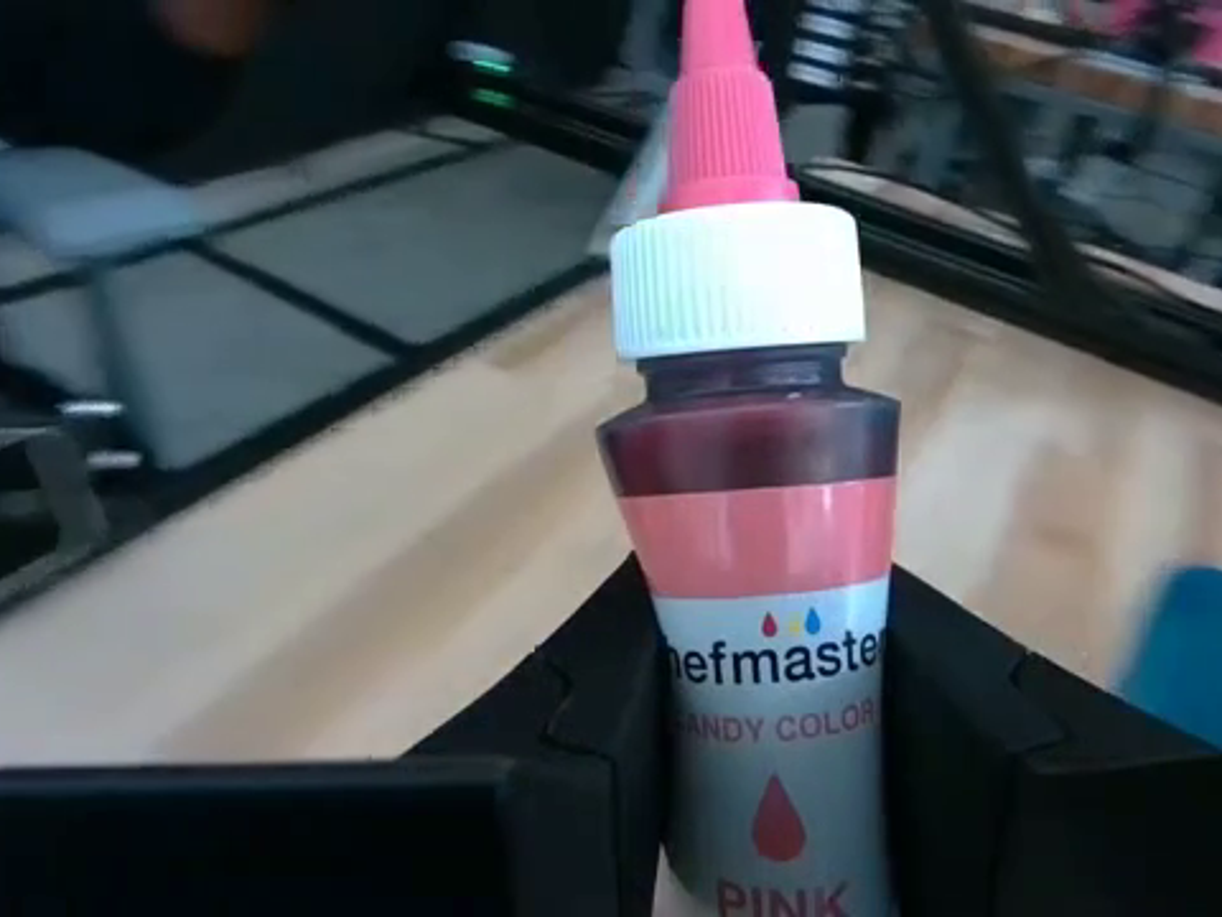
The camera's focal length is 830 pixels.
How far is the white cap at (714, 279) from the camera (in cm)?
8.4
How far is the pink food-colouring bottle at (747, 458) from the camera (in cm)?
8.1
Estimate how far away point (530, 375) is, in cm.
36.0
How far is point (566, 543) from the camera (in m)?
0.285
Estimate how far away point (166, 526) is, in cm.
26.1
